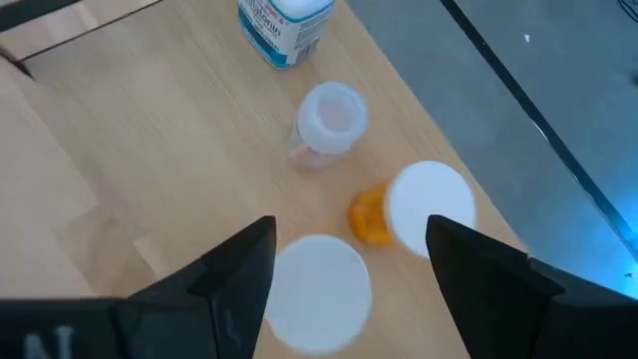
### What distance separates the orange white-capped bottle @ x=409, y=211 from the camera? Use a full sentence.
Measured from the camera, the orange white-capped bottle @ x=409, y=211 is 5.8 inches away.

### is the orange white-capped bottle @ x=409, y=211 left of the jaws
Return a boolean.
False

